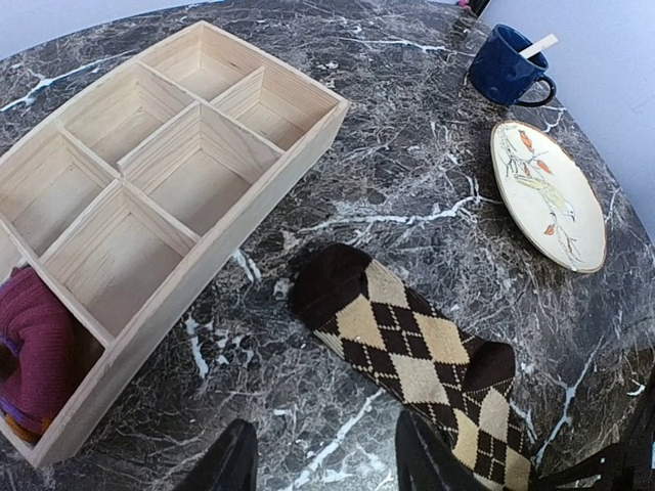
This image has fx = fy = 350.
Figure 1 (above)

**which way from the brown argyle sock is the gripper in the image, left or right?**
Left.

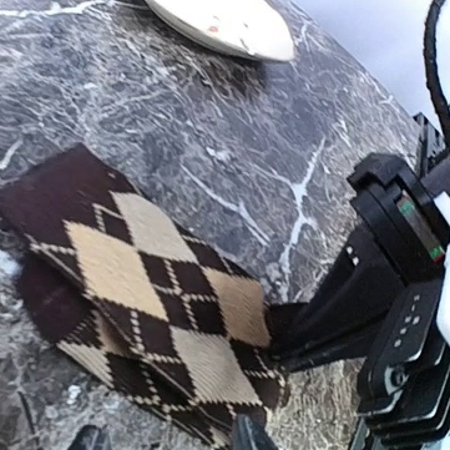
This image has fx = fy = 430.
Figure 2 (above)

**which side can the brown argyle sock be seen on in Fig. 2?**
Left.

